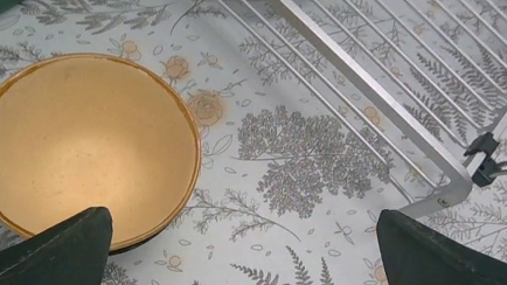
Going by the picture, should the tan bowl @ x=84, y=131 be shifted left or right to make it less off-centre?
right
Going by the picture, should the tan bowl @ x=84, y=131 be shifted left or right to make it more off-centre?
left
